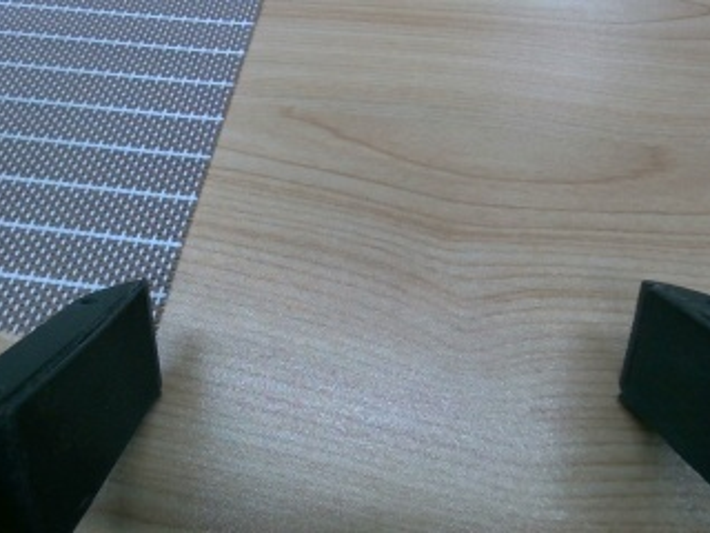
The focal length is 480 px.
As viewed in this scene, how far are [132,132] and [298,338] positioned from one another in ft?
0.239

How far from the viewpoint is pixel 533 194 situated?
118 mm

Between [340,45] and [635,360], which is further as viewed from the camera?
[340,45]

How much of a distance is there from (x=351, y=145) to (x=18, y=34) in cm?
10.8

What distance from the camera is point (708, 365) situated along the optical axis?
0.070m

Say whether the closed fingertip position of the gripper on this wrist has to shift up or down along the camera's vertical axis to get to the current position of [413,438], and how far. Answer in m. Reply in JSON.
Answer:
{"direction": "down", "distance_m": 0.025}

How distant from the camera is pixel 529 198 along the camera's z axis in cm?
11.8

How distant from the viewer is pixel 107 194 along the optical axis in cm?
11.6

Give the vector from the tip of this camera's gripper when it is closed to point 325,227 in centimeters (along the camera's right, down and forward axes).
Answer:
(-1.4, -1.8, 0.1)

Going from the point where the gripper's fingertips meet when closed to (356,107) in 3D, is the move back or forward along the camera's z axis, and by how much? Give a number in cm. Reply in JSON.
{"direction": "forward", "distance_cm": 1.8}

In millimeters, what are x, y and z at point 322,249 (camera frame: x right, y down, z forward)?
(-7, -4, 110)

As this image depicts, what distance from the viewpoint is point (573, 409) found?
9.5 cm

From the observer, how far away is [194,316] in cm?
10.3

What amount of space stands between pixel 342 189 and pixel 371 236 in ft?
0.048

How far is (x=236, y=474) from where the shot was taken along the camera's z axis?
0.292 feet

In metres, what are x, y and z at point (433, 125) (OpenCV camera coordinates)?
(0.021, -0.037, 0.128)

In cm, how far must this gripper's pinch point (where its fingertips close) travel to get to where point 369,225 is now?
1.8

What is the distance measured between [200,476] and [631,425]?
0.273 ft

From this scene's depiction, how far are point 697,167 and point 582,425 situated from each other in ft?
0.249

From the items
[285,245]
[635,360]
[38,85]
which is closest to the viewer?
[635,360]

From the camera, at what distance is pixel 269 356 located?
0.099 metres

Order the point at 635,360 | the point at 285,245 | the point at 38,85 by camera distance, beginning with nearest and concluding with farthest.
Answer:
the point at 635,360, the point at 285,245, the point at 38,85

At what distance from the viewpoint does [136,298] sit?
3.02 inches

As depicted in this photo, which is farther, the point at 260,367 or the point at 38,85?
the point at 38,85

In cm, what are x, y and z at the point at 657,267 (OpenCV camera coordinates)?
(6.9, 0.0, 11.0)

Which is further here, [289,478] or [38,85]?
[38,85]

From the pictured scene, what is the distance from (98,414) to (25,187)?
3.10 inches
